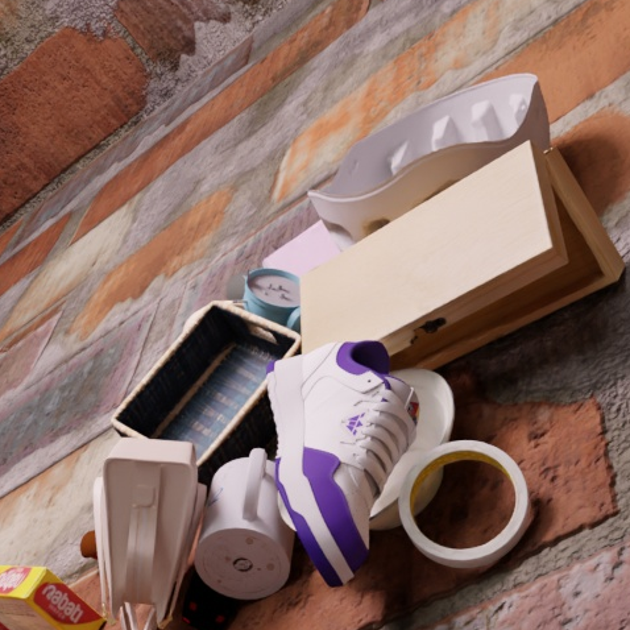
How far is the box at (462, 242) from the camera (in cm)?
105.2
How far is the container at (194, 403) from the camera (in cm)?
129.1
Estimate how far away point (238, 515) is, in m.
1.023
